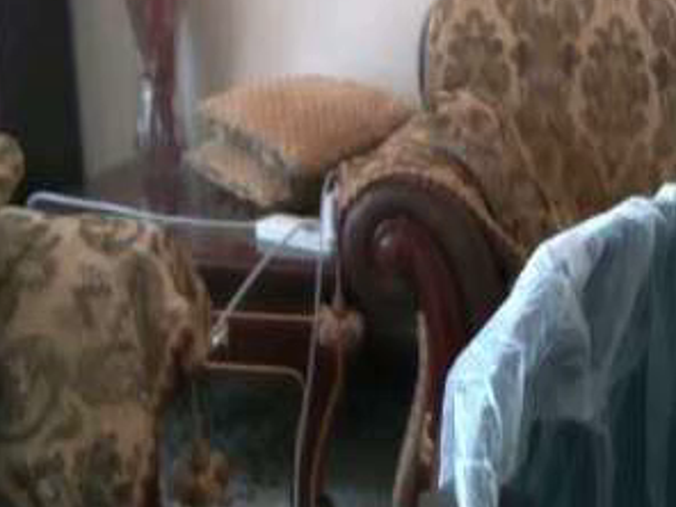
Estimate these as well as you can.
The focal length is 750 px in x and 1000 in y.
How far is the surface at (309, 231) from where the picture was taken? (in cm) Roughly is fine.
166 centimetres

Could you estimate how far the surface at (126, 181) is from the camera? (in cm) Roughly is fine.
219 centimetres

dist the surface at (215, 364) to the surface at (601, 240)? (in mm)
1472 millimetres

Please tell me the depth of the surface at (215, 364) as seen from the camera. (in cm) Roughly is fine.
166 centimetres

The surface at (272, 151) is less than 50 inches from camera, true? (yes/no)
no

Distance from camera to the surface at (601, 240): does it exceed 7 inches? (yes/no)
yes

